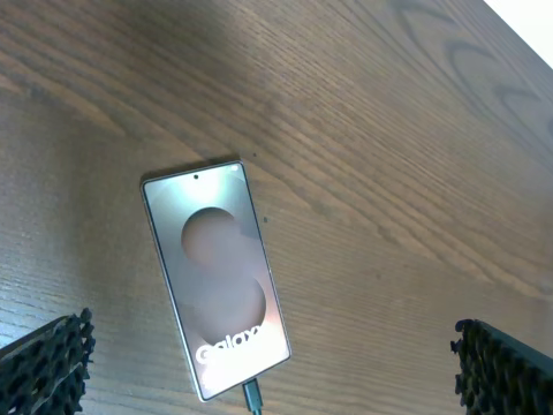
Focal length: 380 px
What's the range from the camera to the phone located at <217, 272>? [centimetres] 27.3 centimetres.
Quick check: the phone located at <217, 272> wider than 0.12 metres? No.
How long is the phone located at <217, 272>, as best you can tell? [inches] 6.3 inches.
